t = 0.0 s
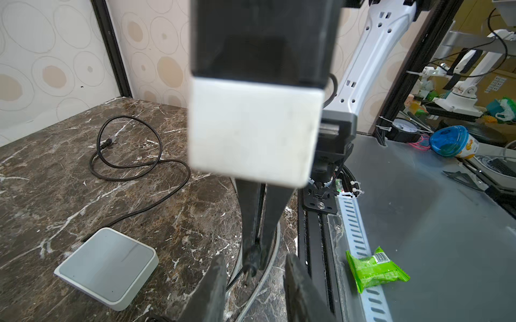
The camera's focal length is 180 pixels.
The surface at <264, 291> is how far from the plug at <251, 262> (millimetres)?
194mm.
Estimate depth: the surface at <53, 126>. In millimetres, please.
508mm.
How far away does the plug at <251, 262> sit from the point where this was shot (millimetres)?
106mm.
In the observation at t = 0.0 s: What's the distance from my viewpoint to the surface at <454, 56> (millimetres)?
497mm.
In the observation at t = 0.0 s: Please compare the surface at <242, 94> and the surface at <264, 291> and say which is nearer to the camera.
The surface at <242, 94>.
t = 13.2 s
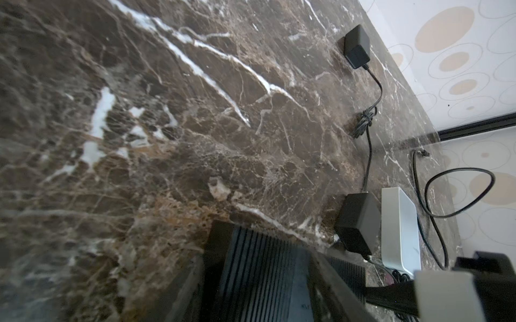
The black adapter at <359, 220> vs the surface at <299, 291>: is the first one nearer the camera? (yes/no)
No.
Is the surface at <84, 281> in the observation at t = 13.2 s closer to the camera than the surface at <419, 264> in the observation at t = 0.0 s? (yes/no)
Yes.
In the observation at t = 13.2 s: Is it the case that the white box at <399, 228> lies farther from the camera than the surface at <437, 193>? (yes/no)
No.
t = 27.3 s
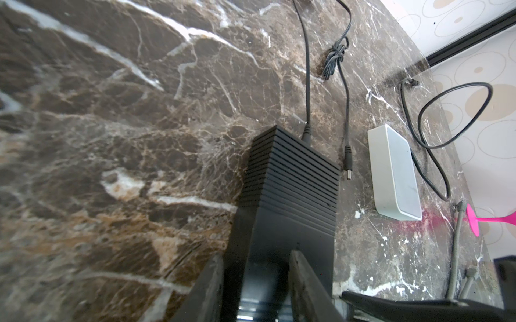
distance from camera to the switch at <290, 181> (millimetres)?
108mm.
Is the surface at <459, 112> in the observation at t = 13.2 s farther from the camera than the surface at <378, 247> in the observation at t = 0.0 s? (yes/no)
Yes.
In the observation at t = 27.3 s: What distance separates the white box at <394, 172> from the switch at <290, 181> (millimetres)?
170mm.
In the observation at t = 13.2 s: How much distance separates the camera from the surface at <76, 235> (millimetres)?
79mm.
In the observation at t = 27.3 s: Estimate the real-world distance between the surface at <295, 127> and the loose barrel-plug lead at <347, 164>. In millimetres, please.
74mm.
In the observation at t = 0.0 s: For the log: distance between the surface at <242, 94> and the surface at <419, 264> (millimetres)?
433mm.
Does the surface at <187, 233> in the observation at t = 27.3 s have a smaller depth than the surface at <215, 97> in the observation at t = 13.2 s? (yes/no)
Yes.
